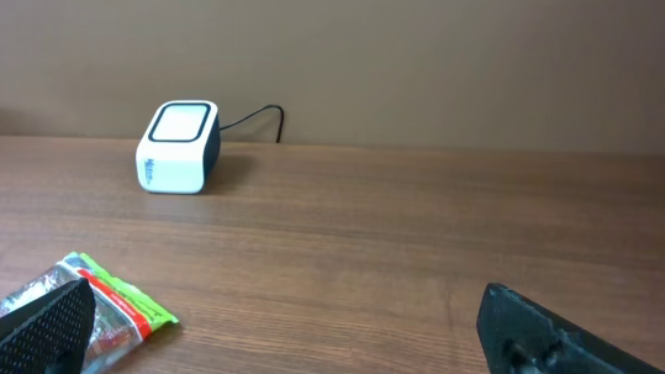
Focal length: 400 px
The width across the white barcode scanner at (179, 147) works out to 0.10 m.
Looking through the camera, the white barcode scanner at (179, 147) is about 0.50 m away.
